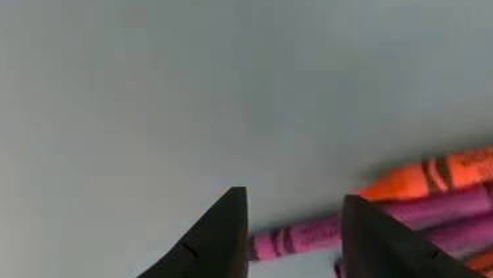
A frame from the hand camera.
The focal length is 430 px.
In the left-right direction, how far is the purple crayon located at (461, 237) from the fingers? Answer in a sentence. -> My estimate is 4.7cm to the right.
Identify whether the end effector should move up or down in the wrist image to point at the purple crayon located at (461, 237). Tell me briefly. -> Down, in its own frame.
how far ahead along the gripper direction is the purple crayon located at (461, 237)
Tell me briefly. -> 0.8cm.
